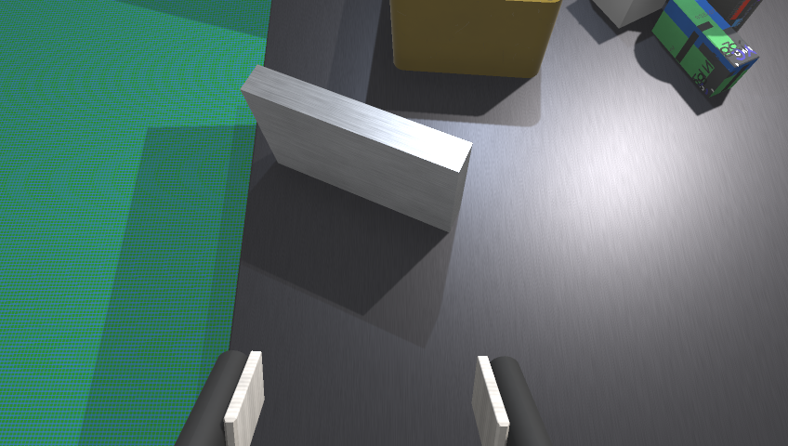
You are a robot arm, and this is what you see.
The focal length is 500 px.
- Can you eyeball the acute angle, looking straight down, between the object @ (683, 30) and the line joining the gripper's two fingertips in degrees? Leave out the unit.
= 65
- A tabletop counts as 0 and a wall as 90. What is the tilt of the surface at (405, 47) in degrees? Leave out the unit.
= 90
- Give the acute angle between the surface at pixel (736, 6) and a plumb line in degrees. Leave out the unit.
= 0
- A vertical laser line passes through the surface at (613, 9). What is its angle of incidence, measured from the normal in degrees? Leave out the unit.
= 90
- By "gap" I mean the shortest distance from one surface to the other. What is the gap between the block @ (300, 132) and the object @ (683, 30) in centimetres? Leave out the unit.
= 26.0
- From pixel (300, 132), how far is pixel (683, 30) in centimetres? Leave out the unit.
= 36.5
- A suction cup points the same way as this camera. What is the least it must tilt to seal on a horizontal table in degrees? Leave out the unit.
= 23
